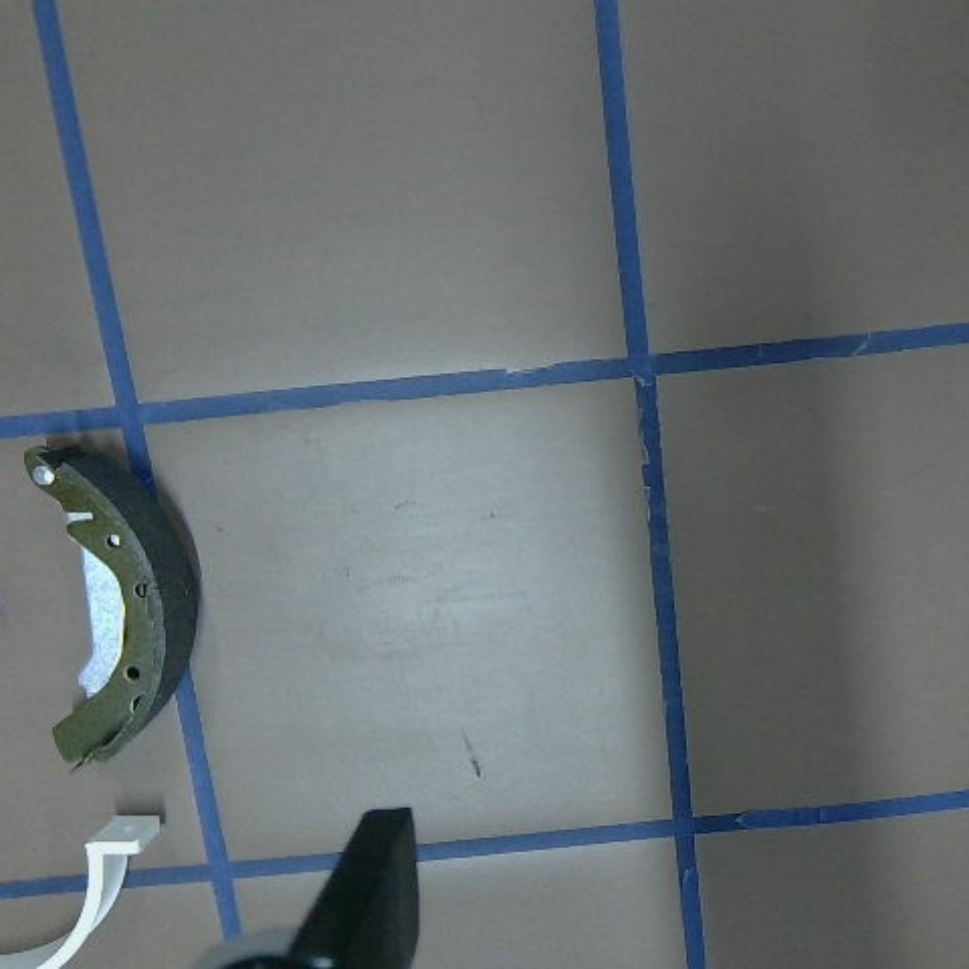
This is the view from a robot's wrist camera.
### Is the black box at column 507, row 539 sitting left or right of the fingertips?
Black box not found.

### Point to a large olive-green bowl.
No large olive-green bowl visible.

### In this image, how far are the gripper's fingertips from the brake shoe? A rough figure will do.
About 15 inches.

